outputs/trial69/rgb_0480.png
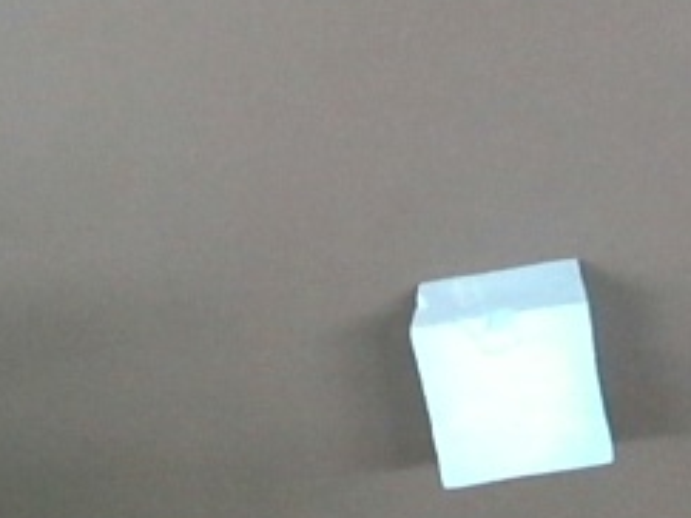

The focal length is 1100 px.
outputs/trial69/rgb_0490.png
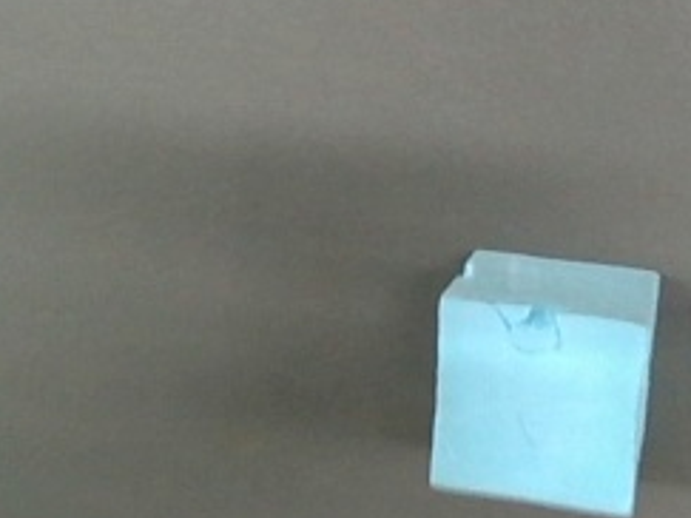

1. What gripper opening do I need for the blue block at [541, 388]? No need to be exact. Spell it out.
six centimetres
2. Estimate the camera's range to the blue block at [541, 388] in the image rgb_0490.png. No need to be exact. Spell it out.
thirty-two centimetres
